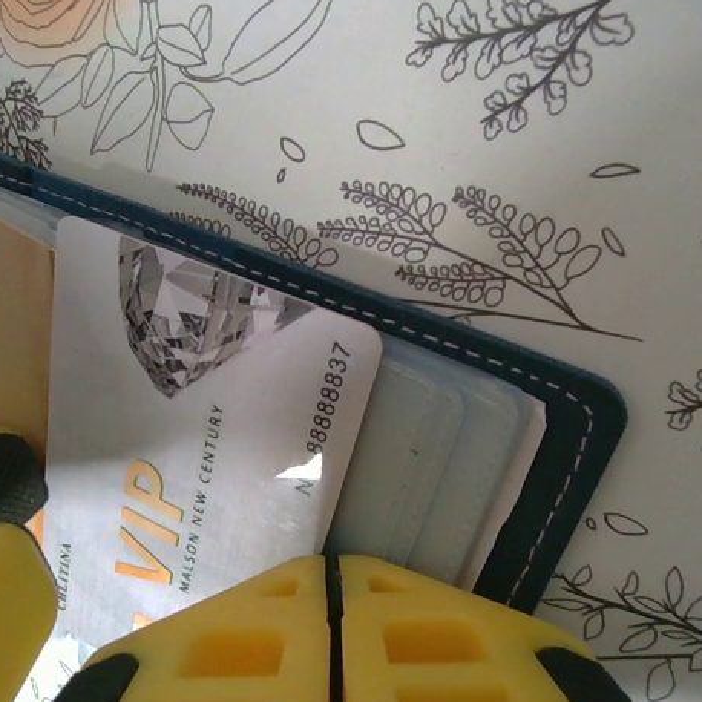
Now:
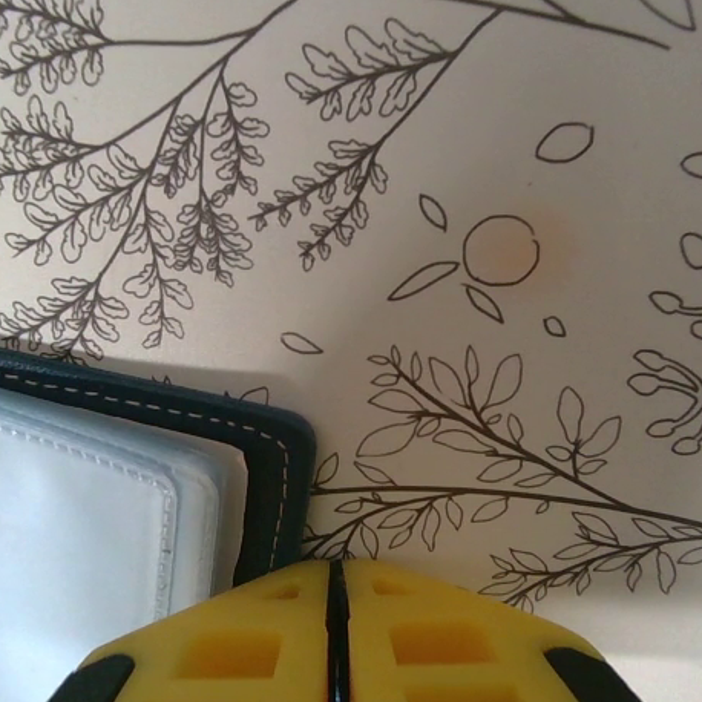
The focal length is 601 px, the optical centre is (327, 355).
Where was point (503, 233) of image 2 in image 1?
out of view
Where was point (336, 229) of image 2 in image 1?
out of view
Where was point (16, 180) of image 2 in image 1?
out of view
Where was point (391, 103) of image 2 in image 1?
out of view
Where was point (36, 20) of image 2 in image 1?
out of view
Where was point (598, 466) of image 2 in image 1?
out of view
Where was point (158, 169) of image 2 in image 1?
out of view
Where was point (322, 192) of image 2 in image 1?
out of view
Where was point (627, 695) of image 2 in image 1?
on the gripper
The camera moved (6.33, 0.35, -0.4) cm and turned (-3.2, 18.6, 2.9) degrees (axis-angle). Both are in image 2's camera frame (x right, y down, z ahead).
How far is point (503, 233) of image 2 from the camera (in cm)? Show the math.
Match in image 1: out of view, so can't triangulate
Depth by eye: about 7.2 cm
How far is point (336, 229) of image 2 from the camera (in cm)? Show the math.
Match in image 1: out of view, so can't triangulate
Depth by eye: about 7.4 cm
